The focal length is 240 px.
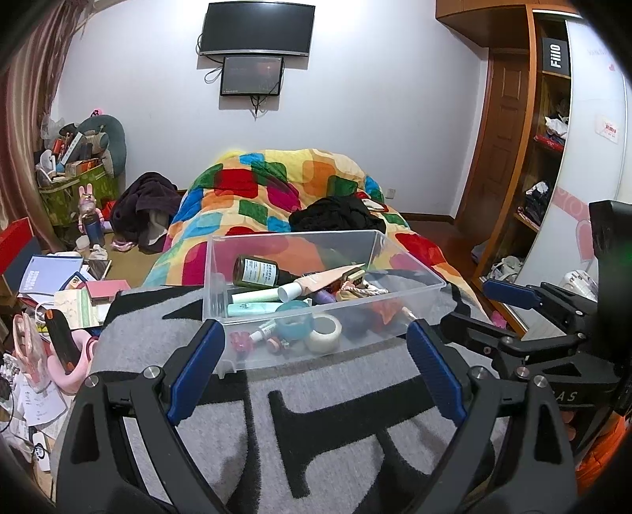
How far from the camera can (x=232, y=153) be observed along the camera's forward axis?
1548 mm

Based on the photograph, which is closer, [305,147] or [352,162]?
[352,162]

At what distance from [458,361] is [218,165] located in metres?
0.942

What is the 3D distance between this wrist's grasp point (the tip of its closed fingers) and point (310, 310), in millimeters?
66

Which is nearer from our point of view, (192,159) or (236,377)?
(236,377)

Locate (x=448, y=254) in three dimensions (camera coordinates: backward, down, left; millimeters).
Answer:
(-1763, -14, -1072)

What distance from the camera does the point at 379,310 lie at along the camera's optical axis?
0.228m

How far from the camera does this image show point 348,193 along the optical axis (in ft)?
3.196

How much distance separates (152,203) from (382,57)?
5.994ft

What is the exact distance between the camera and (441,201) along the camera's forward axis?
2270 mm

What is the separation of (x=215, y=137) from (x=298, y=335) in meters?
1.671

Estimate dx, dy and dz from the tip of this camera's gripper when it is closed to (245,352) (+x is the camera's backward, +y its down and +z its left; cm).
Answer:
(-6.4, 5.0, 6.2)

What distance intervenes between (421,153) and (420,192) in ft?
1.301

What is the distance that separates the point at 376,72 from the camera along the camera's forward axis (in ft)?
4.621

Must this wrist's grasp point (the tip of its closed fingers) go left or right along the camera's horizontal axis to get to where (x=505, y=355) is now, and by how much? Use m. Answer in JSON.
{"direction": "right", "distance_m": 0.097}

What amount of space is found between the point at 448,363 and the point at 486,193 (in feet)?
7.984

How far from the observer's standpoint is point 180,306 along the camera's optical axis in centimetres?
26.4

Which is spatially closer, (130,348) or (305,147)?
(130,348)

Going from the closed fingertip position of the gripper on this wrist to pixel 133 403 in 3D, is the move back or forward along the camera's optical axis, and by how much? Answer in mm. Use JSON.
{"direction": "back", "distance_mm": 82}

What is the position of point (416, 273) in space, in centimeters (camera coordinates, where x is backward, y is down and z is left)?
(-29.9, 2.3, -13.1)

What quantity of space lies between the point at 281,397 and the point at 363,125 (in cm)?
189.4

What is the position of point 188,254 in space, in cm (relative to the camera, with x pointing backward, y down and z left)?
(-47.9, -0.3, 27.8)

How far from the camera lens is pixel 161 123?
4.096ft

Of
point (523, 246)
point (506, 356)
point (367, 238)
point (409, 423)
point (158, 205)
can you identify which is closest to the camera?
point (506, 356)

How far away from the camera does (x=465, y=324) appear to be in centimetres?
12.2

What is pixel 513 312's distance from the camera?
108.7cm

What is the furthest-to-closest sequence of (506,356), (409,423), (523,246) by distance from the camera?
(523,246) → (409,423) → (506,356)
